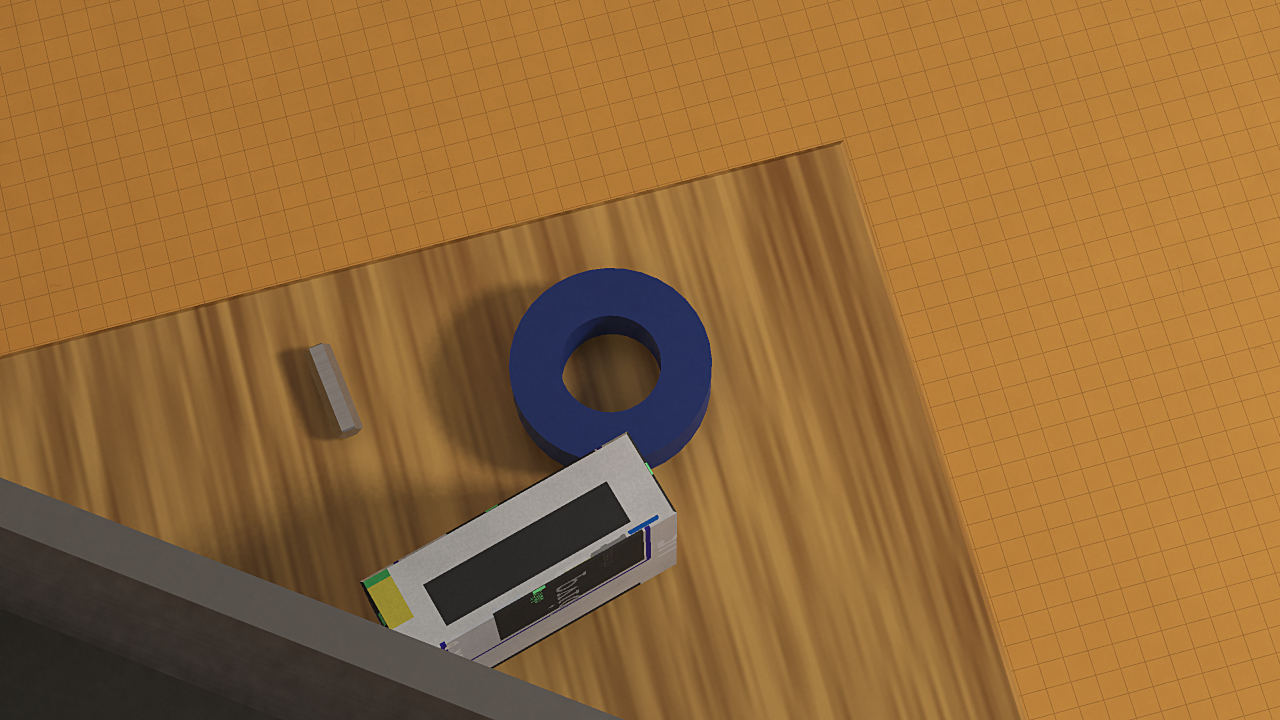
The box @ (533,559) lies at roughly 0.80 m from the camera.
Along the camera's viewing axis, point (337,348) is 0.89 m out.
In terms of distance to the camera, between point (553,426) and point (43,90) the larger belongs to point (43,90).
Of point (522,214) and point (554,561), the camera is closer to point (554,561).
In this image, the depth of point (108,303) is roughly 1.56 m.
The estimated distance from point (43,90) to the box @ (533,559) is 0.89 m.
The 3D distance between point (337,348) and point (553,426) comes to 0.08 m.
